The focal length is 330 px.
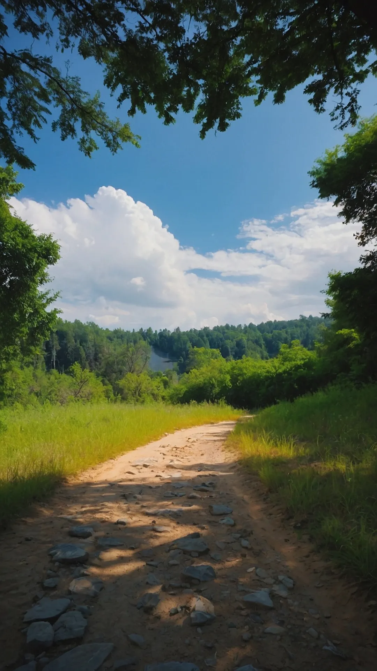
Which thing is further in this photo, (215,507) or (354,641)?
(215,507)

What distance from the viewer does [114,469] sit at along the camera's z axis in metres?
6.79

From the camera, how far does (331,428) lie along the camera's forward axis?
7812mm

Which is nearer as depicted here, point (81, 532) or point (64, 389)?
point (81, 532)

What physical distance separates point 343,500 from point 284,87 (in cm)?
592

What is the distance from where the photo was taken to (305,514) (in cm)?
400

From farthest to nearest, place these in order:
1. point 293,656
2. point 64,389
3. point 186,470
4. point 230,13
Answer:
1. point 64,389
2. point 186,470
3. point 230,13
4. point 293,656

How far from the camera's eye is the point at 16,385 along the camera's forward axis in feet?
116

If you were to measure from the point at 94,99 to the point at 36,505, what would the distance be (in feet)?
22.8

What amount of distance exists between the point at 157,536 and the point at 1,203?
48.4 feet

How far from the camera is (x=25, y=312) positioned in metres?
14.7

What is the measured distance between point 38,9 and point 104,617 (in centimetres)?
719

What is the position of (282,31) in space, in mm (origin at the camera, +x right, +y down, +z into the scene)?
(1284, -4153, 4496)

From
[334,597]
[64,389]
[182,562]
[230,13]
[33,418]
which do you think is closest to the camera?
[334,597]

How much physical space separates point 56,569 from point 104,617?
2.76ft

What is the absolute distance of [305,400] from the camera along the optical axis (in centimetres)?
1452

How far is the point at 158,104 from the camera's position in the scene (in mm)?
5172

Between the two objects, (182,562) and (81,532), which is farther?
(81,532)

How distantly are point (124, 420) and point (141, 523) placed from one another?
7.67 meters

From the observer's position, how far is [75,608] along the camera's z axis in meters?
2.44

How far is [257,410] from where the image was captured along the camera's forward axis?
88.1 feet

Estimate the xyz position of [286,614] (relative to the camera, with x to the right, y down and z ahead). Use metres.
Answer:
(0.73, 2.07, 2.44)

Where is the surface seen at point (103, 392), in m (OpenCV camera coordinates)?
(-16.89, 11.36, 64.94)
